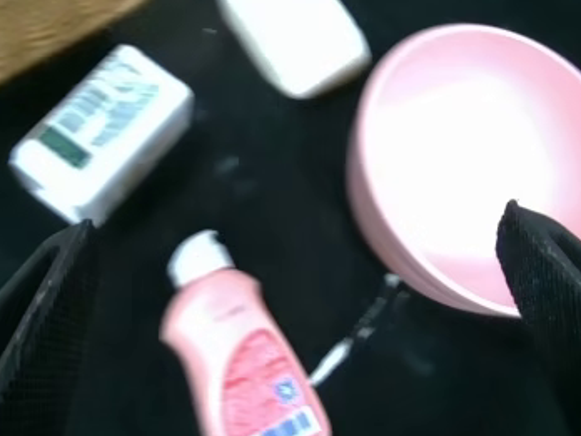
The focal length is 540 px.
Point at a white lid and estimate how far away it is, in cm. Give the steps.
Location: (201, 256)
Edge pixels: (167, 268), (223, 247)
Apparent size = sqrt((223 - 167)^2 + (268 - 247)^2) = 60 px
True size: about 3.0 cm
Distance = focal length * true size / apparent size = 540 * 3.0 / 60 = 27.0 cm
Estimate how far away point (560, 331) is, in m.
0.097
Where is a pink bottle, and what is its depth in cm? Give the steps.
Location: (262, 420)
Edge pixels: (188, 379), (281, 333)
Apparent size = sqrt((281 - 188)^2 + (379 - 333)^2) = 104 px
True size: about 4.6 cm
Distance = focal length * true size / apparent size = 540 * 4.6 / 104 = 23.9 cm
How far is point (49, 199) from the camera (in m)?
0.254
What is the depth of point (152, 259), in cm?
27.2
